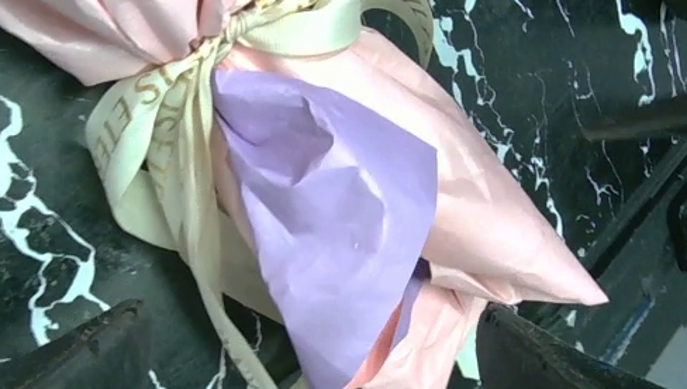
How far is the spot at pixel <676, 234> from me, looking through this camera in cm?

46.4 cm

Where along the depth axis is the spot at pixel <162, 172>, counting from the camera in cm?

20.1 cm

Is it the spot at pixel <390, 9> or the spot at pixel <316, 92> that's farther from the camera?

The spot at pixel <390, 9>

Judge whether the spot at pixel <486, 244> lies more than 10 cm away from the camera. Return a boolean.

True

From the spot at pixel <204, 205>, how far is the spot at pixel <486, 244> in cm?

10.7 cm

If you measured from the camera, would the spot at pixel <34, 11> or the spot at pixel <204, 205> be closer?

The spot at pixel <34, 11>

